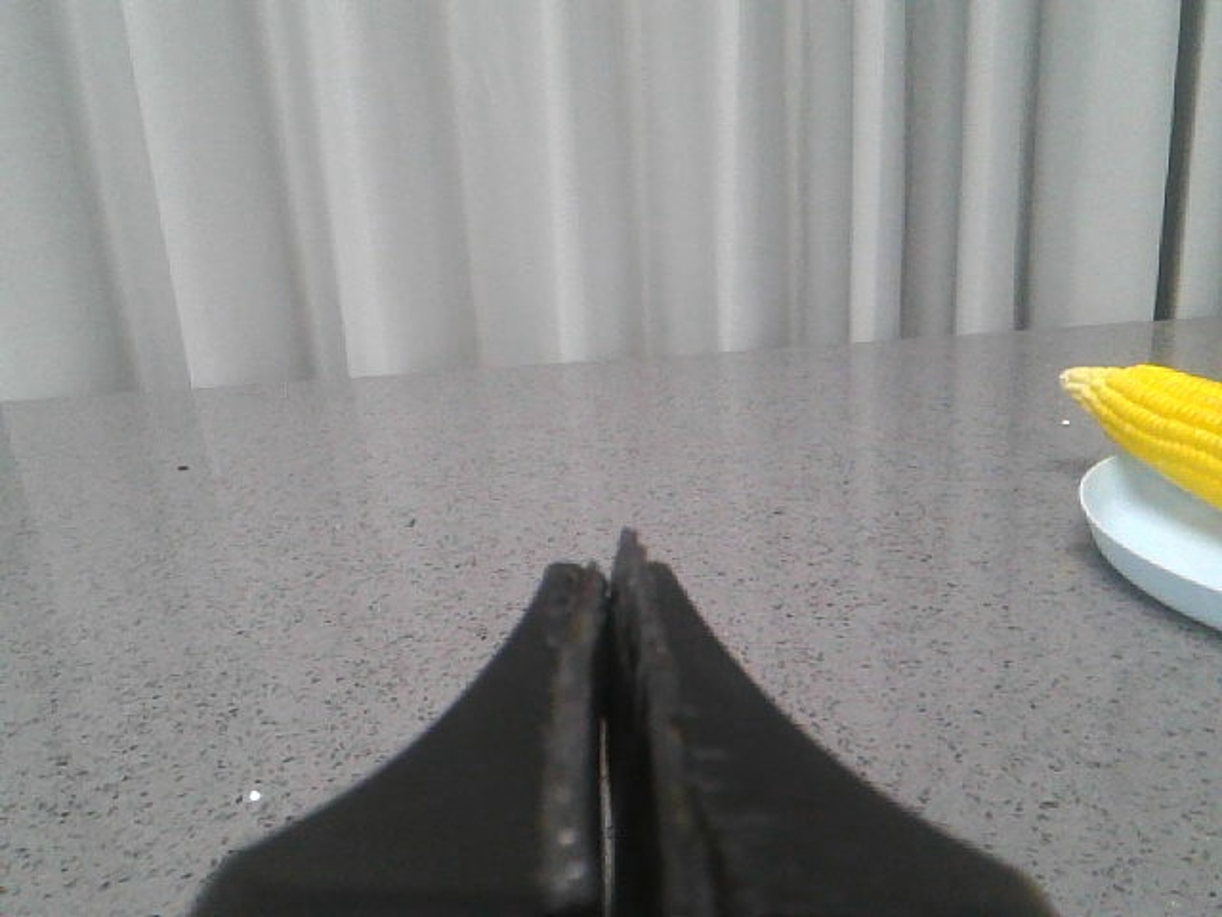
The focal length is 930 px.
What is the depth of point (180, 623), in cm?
37.2
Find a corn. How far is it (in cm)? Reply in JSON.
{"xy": [1159, 411], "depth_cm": 38.5}
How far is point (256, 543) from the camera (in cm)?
44.6
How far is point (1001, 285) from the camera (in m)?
0.767
